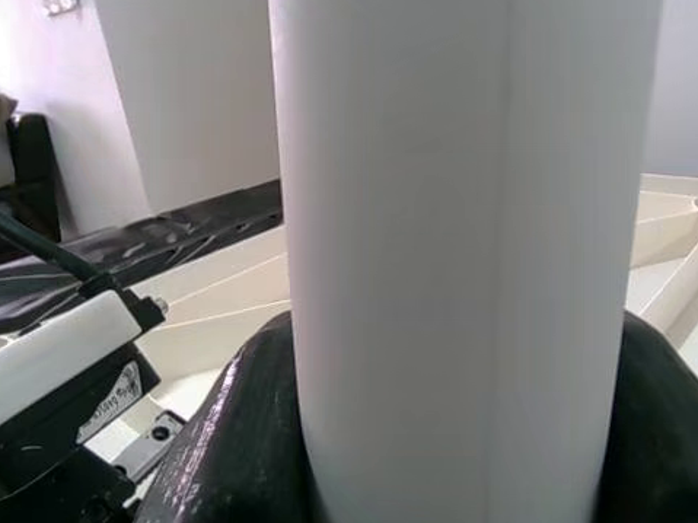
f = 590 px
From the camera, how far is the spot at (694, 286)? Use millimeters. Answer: 299
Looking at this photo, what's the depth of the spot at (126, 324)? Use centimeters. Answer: 14.9
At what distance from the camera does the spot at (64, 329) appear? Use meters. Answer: 0.141
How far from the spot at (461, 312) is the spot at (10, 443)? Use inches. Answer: 4.8
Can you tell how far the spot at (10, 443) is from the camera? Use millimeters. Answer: 133
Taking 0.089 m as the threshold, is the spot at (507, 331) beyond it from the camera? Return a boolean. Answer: False
